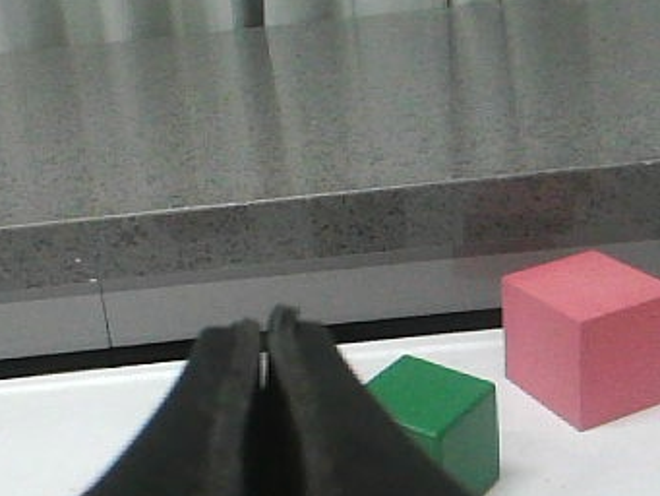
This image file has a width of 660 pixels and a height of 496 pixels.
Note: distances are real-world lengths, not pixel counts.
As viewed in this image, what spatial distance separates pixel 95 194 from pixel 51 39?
2.158ft

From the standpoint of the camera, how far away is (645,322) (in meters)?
0.48

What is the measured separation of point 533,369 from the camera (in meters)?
0.50

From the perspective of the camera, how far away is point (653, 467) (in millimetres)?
453

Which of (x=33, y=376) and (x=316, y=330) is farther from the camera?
(x=33, y=376)

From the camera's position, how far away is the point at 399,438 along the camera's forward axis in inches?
3.59

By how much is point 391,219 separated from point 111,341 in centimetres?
18.7

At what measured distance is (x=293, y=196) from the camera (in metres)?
0.54

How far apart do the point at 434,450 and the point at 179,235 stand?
210 mm

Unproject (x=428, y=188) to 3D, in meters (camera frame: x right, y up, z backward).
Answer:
(0.056, 0.034, -0.540)

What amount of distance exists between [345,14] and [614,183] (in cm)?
69.0

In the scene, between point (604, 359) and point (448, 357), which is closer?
point (604, 359)

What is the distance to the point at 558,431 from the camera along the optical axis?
0.48 metres

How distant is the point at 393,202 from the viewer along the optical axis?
54.2 centimetres

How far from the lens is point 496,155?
22.62 inches

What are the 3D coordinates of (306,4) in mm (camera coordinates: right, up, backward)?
(-28, 299, -1151)

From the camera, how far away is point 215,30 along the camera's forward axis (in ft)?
3.78

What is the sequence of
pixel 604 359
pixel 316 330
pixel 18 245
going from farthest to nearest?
pixel 18 245 > pixel 604 359 > pixel 316 330

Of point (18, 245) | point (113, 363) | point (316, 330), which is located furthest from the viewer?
point (113, 363)

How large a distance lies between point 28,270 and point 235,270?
121 mm

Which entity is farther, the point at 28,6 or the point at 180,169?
the point at 28,6

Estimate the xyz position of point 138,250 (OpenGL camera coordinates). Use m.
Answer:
(-0.111, -0.002, -0.546)

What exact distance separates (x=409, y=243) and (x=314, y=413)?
1.511 feet
